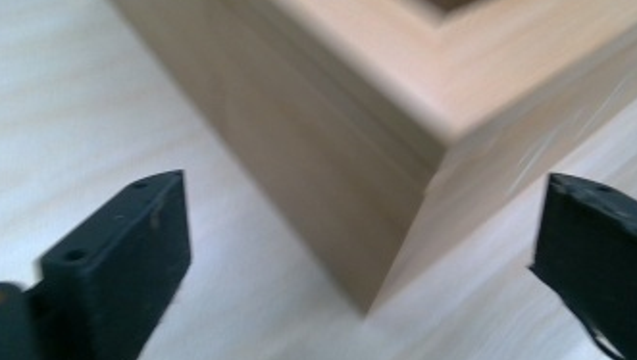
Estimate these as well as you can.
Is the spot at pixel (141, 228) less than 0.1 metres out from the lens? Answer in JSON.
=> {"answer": true}
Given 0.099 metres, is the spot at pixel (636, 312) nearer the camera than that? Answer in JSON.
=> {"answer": true}
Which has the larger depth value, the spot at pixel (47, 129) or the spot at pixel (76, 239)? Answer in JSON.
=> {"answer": "spot at pixel (47, 129)"}
